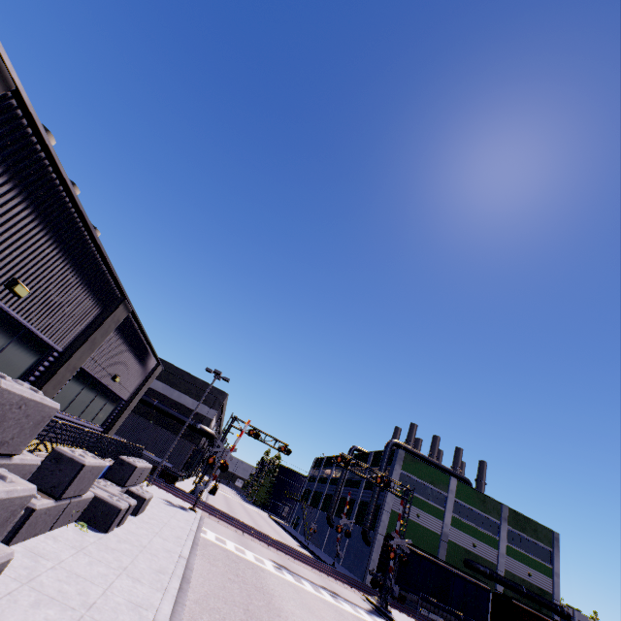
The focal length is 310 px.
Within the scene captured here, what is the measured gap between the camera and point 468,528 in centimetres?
3950

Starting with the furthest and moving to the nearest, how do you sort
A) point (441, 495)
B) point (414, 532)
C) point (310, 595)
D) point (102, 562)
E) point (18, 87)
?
point (441, 495) > point (414, 532) > point (310, 595) > point (102, 562) > point (18, 87)

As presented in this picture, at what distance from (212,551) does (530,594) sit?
4255 centimetres

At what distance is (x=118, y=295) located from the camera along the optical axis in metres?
10.8

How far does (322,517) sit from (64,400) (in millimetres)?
55083

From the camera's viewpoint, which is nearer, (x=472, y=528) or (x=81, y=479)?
(x=81, y=479)

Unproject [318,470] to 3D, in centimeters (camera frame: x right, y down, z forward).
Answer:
(185, 3589, 6981)

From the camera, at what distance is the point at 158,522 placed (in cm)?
1509

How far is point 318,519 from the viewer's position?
55219mm

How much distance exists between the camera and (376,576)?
102 ft

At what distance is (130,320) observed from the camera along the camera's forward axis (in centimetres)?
1250

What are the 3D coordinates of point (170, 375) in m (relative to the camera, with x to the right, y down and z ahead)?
(-17.26, 8.06, 38.22)

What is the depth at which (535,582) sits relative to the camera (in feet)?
127

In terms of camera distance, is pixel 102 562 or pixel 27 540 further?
pixel 102 562

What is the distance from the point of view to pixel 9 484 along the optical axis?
4074mm

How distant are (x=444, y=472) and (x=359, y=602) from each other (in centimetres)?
2435

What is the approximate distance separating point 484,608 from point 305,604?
28887 millimetres

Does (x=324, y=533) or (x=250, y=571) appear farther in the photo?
(x=324, y=533)

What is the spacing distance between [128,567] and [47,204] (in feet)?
31.9

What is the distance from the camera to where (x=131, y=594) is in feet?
24.3

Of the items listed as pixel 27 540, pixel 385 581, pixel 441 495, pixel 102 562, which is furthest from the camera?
pixel 441 495

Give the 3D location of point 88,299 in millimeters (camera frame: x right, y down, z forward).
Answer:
(-6745, -339, 9445)

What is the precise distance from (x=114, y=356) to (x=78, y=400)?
2007 mm
